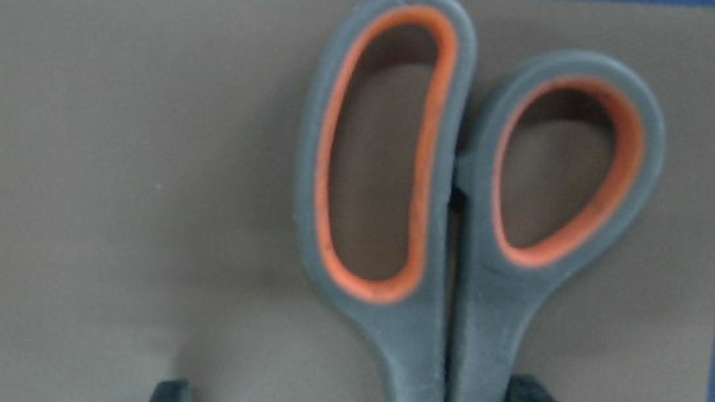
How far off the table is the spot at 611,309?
around 0.0 inches

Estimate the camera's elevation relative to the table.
around 5.7 inches

